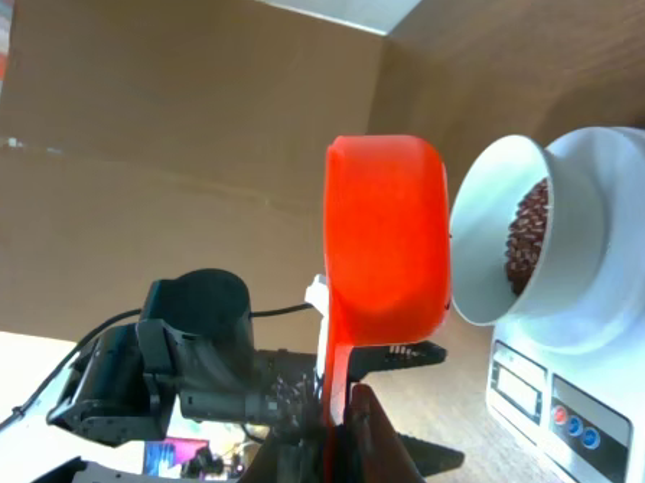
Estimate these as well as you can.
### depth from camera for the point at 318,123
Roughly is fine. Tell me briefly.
Looks like 105 centimeters.

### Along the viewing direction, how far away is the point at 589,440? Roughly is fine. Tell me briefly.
Around 27 centimeters.

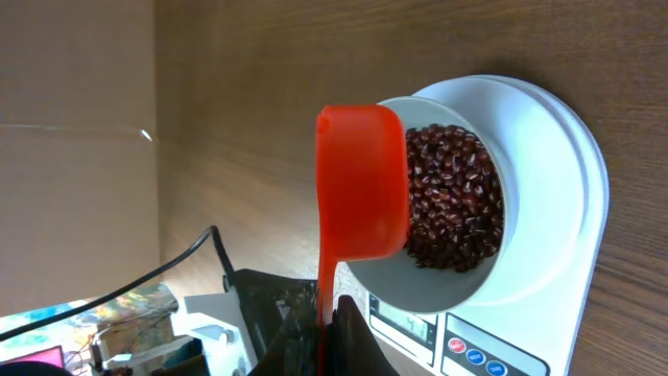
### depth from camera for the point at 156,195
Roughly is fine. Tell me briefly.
Looks like 88 centimeters.

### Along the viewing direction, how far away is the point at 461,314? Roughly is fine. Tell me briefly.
Around 23 centimeters.

